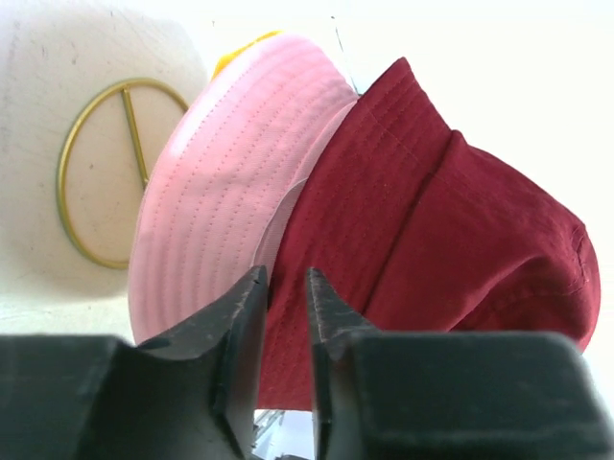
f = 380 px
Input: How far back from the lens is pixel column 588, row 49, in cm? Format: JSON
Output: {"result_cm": 53.4}
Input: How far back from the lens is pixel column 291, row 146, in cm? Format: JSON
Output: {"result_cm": 15.3}
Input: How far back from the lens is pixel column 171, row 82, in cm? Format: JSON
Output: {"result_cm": 29.1}
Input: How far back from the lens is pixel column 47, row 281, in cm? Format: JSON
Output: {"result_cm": 23.6}
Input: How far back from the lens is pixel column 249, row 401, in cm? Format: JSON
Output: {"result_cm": 10.3}
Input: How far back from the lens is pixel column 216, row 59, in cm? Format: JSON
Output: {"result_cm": 33.6}
